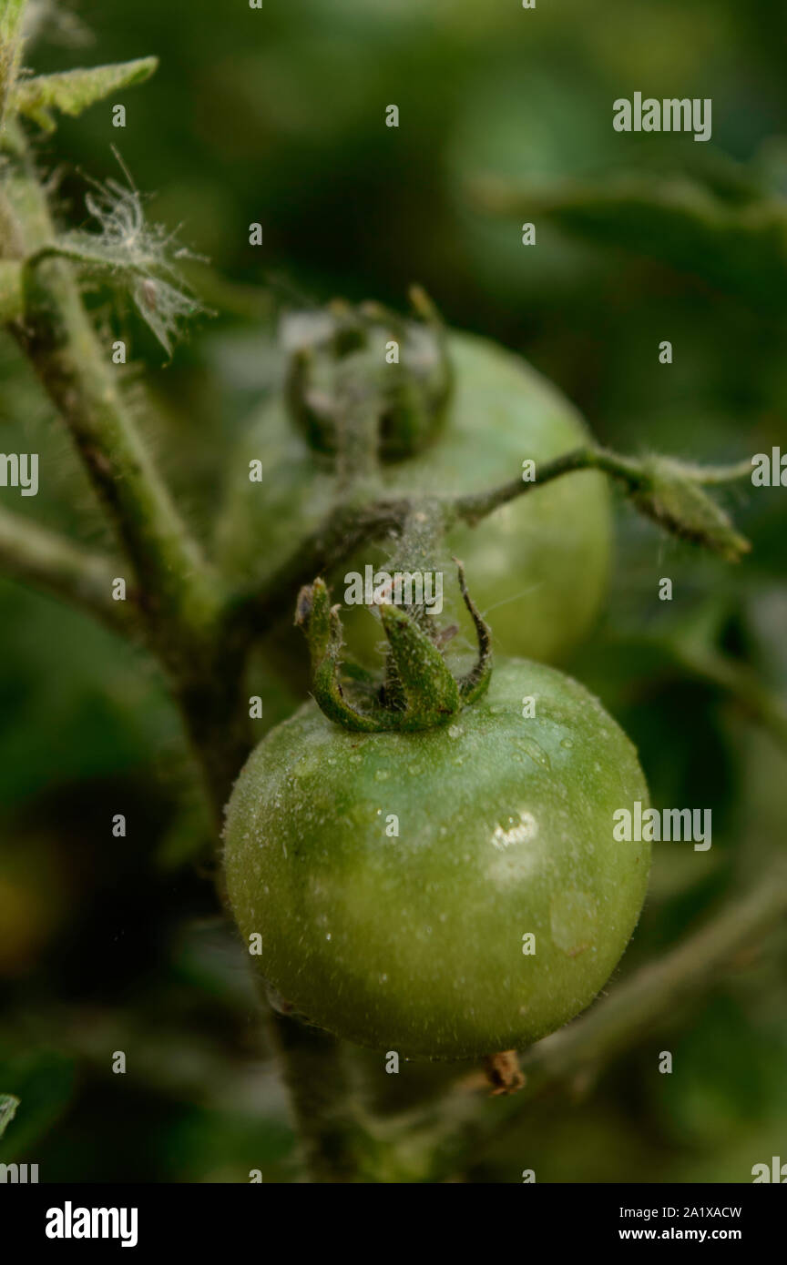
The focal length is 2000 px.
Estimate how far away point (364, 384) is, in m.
0.279
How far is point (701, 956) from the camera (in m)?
0.323
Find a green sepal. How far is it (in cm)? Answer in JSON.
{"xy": [686, 509], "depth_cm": 24.3}
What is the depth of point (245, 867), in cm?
23.1
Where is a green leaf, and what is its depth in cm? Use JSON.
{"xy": [77, 88], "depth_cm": 24.3}
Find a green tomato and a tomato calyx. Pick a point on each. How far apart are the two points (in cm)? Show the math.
Green tomato: at (442, 869), depth ≈ 22.0 cm
Tomato calyx: at (406, 668), depth ≈ 22.9 cm
Gap across the image ≈ 2.2 cm
Depth gap = 22.9 − 22.0 = 0.9 cm
Straight-line distance = √(gap across the image² + depth gap²) = √(2.2² + 0.9²) = 2.4 cm
